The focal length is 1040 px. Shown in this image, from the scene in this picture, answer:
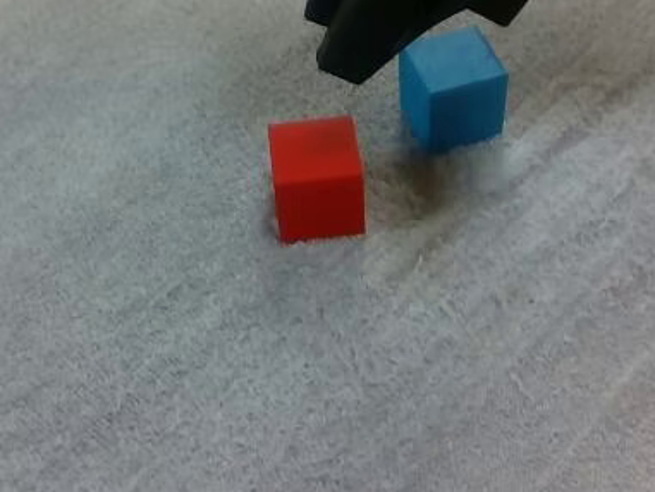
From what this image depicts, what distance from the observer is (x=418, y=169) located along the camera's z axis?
44.9cm

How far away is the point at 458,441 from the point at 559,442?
0.035m

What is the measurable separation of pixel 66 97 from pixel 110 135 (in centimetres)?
3.5

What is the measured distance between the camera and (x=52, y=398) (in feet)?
1.297

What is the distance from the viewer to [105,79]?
0.501m

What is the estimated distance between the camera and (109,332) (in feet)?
1.352

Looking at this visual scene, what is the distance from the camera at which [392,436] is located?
0.373 m

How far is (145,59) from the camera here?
507 millimetres

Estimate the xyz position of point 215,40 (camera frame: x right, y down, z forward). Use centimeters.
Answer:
(-5.5, -10.0, 51.1)

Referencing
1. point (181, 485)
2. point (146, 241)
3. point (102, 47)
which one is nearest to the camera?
point (181, 485)

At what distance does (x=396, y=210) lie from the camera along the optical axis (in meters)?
0.435

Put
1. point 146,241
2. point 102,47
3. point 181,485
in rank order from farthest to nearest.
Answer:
point 102,47, point 146,241, point 181,485

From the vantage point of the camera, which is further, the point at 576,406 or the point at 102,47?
the point at 102,47

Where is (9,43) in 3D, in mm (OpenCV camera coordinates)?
(-157, -100, 520)

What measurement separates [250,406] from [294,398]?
17 mm

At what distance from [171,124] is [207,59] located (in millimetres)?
44

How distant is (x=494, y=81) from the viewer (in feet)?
1.416

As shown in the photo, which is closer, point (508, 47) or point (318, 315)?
point (318, 315)

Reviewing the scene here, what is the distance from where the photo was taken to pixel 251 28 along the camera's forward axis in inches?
20.24

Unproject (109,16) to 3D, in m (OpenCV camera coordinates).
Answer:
(-0.110, -0.116, 0.528)

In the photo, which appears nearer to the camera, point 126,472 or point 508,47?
point 126,472

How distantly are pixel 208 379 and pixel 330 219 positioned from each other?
83mm

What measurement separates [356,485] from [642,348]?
0.117m
